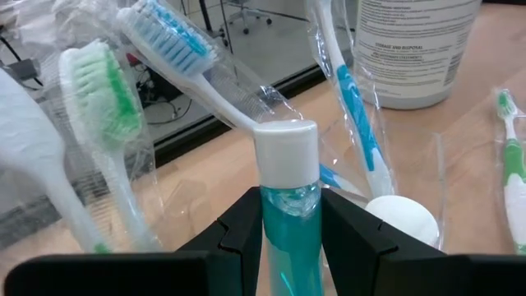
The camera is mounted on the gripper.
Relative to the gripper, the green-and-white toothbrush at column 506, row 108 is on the right.
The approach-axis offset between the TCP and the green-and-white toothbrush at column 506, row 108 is 14.7 cm.
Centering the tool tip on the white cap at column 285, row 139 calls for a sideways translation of 0.3 cm left.
